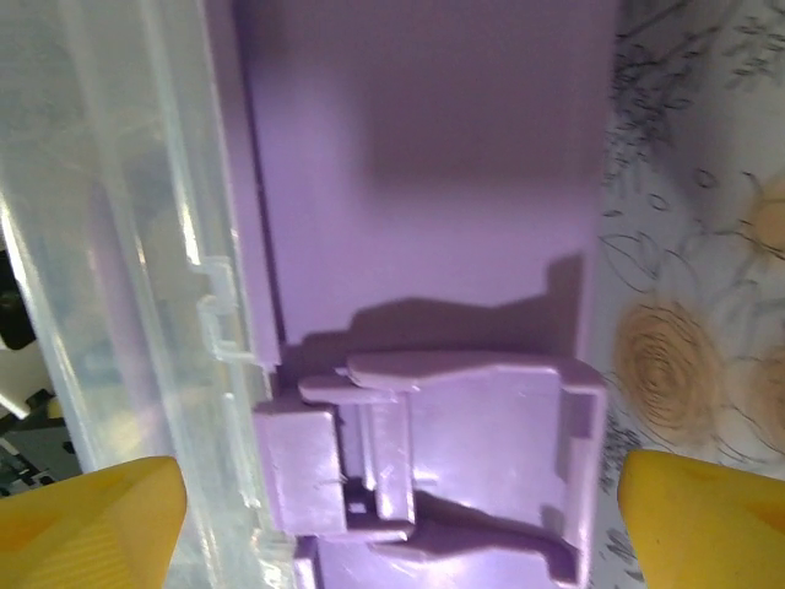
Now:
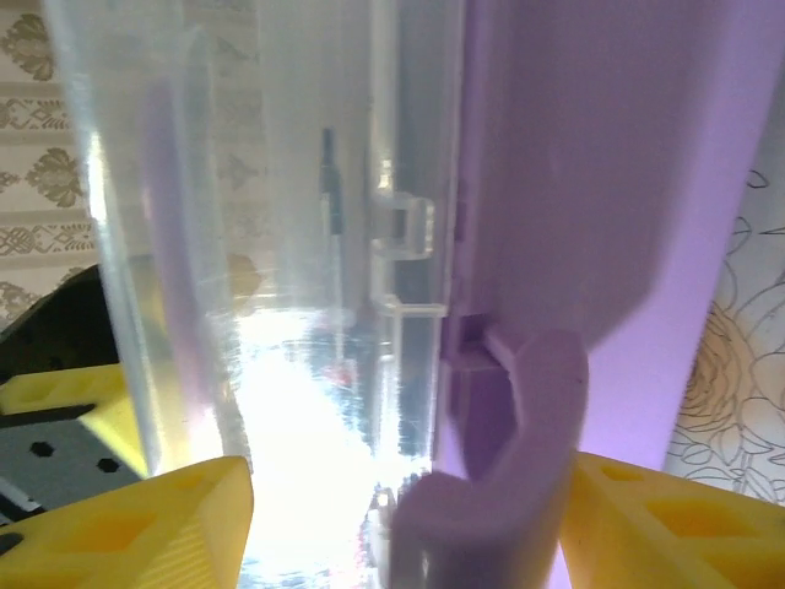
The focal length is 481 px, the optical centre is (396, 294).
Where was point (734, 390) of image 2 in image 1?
[708, 400]
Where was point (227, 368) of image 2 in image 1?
moved
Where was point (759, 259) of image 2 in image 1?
[716, 260]
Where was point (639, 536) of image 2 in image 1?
on the gripper
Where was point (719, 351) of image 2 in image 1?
[690, 358]
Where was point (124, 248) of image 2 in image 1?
moved
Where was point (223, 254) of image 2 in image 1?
moved
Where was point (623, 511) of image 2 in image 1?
on the gripper
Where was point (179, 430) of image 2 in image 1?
moved
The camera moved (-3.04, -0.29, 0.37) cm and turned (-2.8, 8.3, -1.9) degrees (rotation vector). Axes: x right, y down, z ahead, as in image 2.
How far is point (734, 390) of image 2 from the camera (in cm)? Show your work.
Same point in image 1: (708, 400)
Lens distortion: small
Without the rotation = (708, 400) rotated by (2.8, -8.3, 1.9) degrees = (612, 377)
Disparity in x = 612 - 734 = -122 px
Pixels from centre = 612 - 396 = 216 px
Depth = (focal length × move right - pixels from centre × move ahead) / disparity = (481 × (-3.04) - 216 × 0.37) / (-122) = (-1462.24 - 79.92) / (-122) = -1542.16 / (-122) = 12.6 cm
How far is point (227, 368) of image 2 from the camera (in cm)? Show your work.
Same point in image 1: it moved, so can't triangulate
Estimated depth ≈ 9.6 cm
